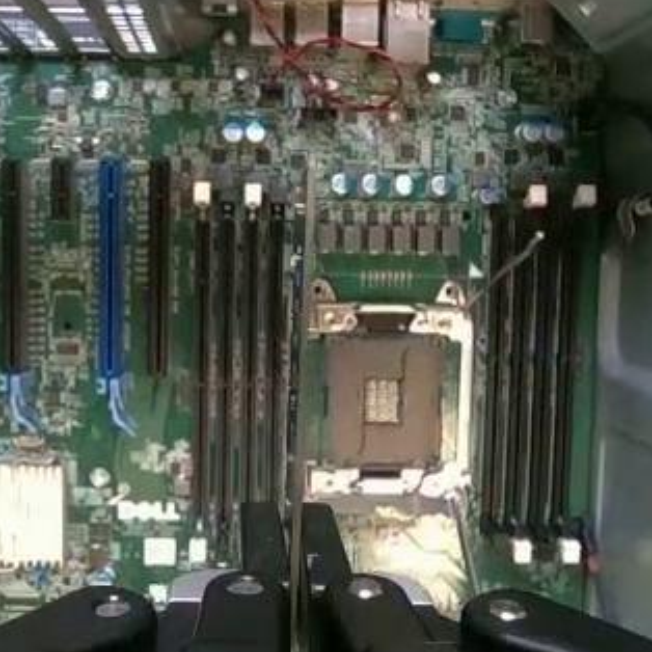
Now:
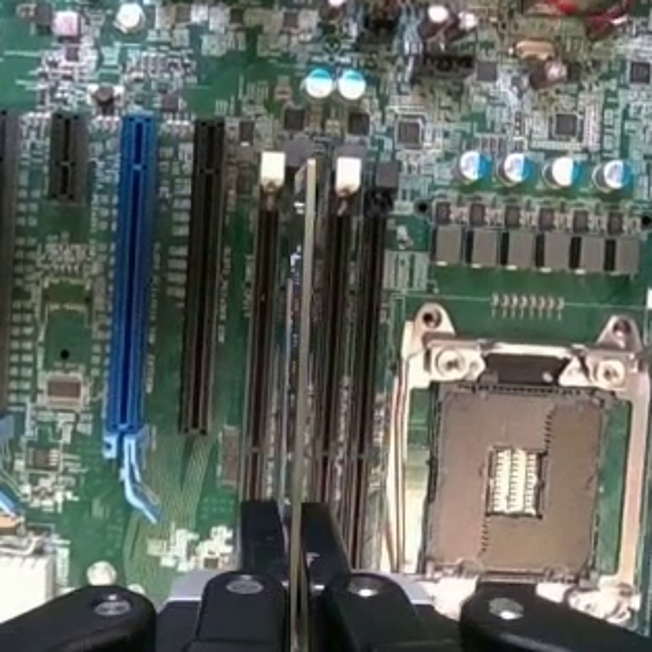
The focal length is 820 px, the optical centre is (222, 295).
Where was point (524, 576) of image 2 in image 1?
[391, 465]
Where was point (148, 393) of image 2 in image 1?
[126, 349]
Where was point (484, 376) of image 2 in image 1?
[357, 328]
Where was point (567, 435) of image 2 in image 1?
[417, 366]
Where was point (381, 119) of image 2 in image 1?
[278, 153]
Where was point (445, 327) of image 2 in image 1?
[329, 295]
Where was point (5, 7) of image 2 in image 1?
[14, 86]
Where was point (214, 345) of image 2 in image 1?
[170, 315]
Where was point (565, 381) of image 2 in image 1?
[414, 329]
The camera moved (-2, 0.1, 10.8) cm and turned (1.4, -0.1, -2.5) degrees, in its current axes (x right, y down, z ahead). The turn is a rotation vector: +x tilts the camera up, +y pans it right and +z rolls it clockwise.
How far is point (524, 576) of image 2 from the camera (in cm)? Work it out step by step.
In image 1: (391, 465)
Lens distortion: small
Corrected for the turn = (391, 465) rotated by (-1.4, 0.1, 2.5) degrees = (385, 493)
Disparity in x = 385 - 524 = -139 px
Pixels from centre = 385 - 222 = 163 px
Depth = (focal length × move right - pixels from centre × move ahead) / disparity = (820 × (-2) - 163 × 10.8) / (-139) = (-1640 - 1760.4) / (-139) = -3400.4 / (-139) = 24.5 cm
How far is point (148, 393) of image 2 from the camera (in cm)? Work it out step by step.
In image 1: (126, 349)
Lens distortion: small
Corrected for the turn = (126, 349) rotated by (-1.4, 0.1, 2.5) degrees = (125, 365)
Disparity in y = 365 - 393 = -28 px
Pixels from centre = 365 - 295 = 70 px
Depth = (focal length × move down - pixels from centre × move ahead) / disparity = (820 × 0.1 - 70 × 10.8) / (-28) = (82 - 756) / (-28) = -674 / (-28) = 24.1 cm
